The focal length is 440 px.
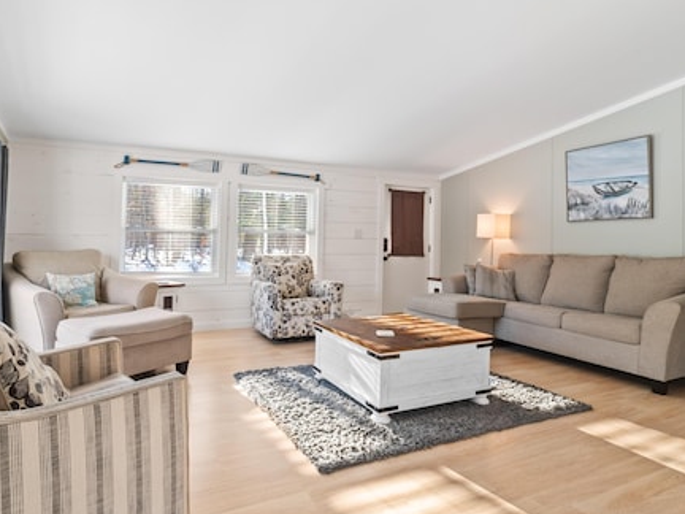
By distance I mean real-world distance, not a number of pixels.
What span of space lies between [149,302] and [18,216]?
1913mm

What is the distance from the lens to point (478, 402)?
2813mm

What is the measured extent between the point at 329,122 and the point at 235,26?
1.70 meters

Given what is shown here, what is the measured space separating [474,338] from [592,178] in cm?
278

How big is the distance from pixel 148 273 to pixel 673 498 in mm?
4548

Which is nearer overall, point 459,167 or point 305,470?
point 305,470

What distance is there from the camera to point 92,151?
14.3 ft

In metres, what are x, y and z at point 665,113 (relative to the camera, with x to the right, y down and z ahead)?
(2.78, -1.24, 4.18)

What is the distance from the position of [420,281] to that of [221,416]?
4.45 m

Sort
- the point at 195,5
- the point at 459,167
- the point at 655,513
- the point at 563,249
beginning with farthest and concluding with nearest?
the point at 459,167, the point at 563,249, the point at 195,5, the point at 655,513

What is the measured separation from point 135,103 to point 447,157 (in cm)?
373

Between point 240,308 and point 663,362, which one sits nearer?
point 663,362

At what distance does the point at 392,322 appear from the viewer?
325cm

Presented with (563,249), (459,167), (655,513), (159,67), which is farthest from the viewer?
(459,167)

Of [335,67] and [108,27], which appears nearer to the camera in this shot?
[108,27]

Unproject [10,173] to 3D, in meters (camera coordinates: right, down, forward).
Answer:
(-3.30, -0.83, 4.03)

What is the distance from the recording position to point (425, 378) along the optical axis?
2.62 meters

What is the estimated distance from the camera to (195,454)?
1990mm

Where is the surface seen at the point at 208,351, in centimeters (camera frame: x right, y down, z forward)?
(-125, 88, 390)

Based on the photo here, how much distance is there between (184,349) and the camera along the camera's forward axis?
306cm

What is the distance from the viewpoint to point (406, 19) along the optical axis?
9.72 feet

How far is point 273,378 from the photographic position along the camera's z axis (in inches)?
122

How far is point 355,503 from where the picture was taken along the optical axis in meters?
1.67
